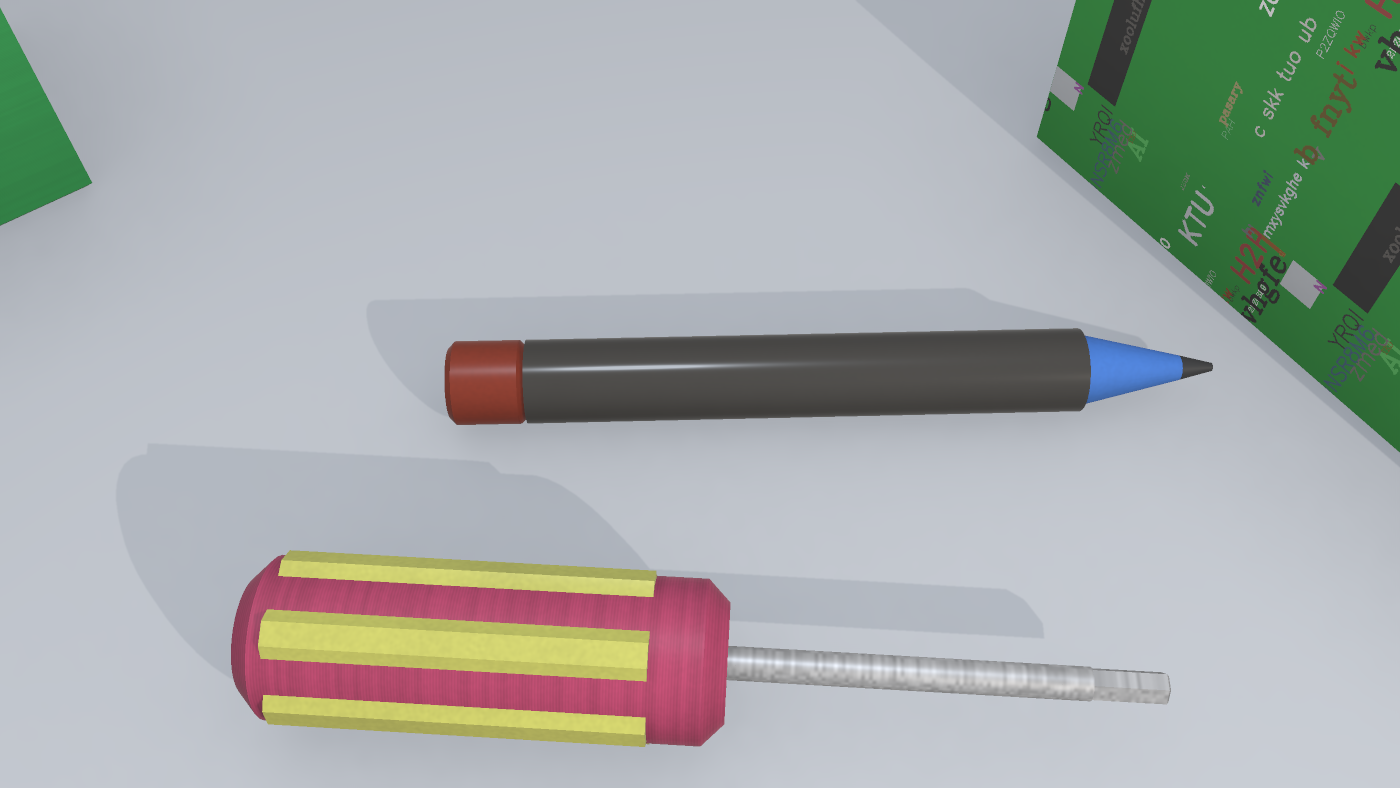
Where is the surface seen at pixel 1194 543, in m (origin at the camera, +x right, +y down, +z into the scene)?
(0.075, 0.023, 0.201)

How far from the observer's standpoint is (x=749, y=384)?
0.668 feet

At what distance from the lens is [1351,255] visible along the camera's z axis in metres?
0.20

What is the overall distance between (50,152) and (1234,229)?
0.20m

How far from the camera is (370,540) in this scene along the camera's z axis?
20.1 cm

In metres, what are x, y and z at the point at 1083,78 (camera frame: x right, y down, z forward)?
(0.067, -0.055, 0.232)

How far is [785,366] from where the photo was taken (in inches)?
8.03

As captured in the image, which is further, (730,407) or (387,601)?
(730,407)

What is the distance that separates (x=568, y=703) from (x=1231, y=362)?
0.414 ft

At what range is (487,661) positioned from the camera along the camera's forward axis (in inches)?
6.52

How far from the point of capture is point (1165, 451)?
0.21m

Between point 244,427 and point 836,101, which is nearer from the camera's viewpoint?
point 244,427

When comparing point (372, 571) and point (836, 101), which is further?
point (836, 101)

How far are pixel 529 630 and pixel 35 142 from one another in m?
0.13

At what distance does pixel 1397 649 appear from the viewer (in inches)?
7.52

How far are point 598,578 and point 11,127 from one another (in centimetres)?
13.5

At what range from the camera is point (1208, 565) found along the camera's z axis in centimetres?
19.9

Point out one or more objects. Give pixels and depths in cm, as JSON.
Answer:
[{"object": "screwdriver", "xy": [553, 653], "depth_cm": 16.5}]
